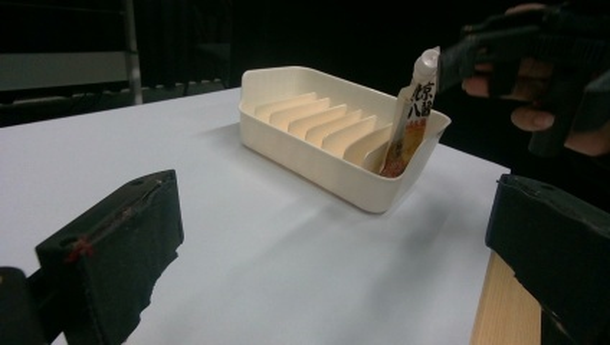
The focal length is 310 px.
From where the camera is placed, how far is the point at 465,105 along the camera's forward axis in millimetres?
784

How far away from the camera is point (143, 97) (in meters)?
2.104

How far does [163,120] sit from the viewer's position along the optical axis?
1.454ft

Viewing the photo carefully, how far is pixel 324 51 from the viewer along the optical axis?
111.3 cm

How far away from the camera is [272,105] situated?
1.274 ft

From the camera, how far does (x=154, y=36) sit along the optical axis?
2.107 m

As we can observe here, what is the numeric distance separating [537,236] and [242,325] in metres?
0.185

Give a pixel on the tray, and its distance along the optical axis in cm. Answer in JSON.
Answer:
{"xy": [310, 141], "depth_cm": 34.4}

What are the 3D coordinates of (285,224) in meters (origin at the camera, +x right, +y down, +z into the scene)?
(-0.019, 0.049, 0.295)

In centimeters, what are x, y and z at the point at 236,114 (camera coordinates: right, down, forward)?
(-11.1, -9.5, 50.8)

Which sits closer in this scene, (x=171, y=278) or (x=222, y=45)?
(x=171, y=278)

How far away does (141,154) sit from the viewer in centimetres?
35.5

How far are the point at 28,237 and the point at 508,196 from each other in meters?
0.302

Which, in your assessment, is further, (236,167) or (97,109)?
(97,109)

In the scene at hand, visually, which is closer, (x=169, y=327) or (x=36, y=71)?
(x=169, y=327)

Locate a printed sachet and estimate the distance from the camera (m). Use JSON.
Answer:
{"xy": [410, 114], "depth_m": 0.292}

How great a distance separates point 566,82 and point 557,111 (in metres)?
0.023

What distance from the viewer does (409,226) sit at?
12.81 inches

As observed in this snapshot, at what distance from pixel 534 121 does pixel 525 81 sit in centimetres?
3.4
